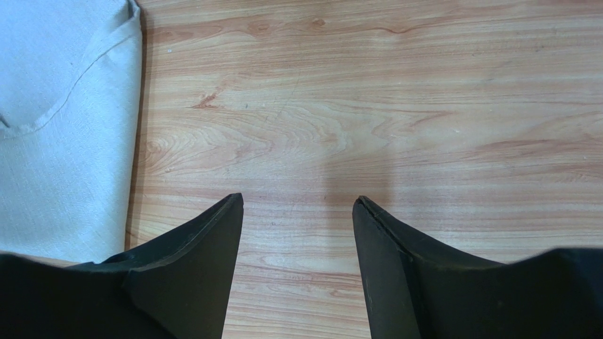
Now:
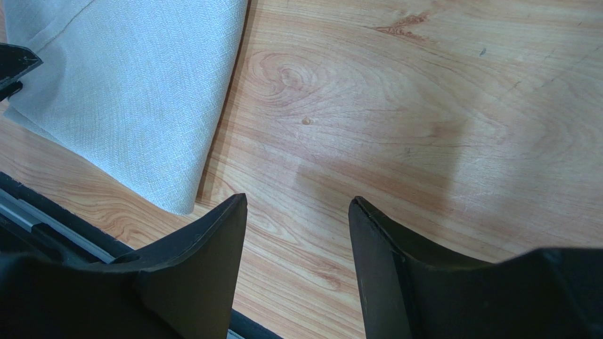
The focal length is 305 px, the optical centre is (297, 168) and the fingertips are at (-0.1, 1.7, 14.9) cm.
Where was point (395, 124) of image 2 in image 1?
[217, 156]
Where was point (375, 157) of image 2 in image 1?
[211, 179]
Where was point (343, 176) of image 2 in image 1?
[198, 198]
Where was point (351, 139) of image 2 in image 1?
[195, 173]
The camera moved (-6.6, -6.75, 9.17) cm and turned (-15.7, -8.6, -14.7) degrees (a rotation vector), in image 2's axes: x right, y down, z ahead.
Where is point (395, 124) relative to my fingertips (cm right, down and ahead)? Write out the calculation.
In image 1: (217, 156)
Lens distortion: small
With the camera's turn undone = (217, 156) rotated by (15.7, 8.6, 14.7) degrees = (278, 56)
Shift in x = 278 − 395 = -117 px
Pixels from centre = 278 − 297 = -19 px
Depth = (focal length × move right − pixels from centre × move ahead) / shift = (305 × (-6.6) − (-19) × 9.17) / (-117) = (-2013 − (-174.23)) / (-117) = -1838.77 / (-117) = 15.7 cm
Right of the camera = (x − centre x) × depth / focal length = (395 − 297) × 15.7 / 305 = 5.0 cm
Down from the camera = (y − centre y) × depth / focal length = (124 − 168) × 15.7 / 305 = -2.3 cm
Offset = (right, down, depth) − fingertips = (5.0, -2.3, 15.7) − (-0.1, 1.7, 14.9) = (5.1, -4.0, 0.8) cm
Between the fingers? no
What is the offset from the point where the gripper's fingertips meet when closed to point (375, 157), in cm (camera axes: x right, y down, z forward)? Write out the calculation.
In image 1: (211, 179)
Lens distortion: small
With the camera's turn undone = (211, 179) rotated by (15.7, 8.6, 14.7) degrees = (267, 79)
Shift in x = 267 − 375 = -108 px
Pixels from centre = 267 − 297 = -30 px
Depth = (focal length × move right − pixels from centre × move ahead) / shift = (305 × (-6.6) − (-30) × 9.17) / (-108) = (-2013 − (-275.1)) / (-108) = -1737.9 / (-108) = 16.1 cm
Right of the camera = (x − centre x) × depth / focal length = (375 − 297) × 16.1 / 305 = 4.1 cm
Down from the camera = (y − centre y) × depth / focal length = (157 − 168) × 16.1 / 305 = -0.6 cm
Offset = (right, down, depth) − fingertips = (4.1, -0.6, 16.1) − (-0.1, 1.7, 14.9) = (4.2, -2.3, 1.2) cm
Between the fingers? no
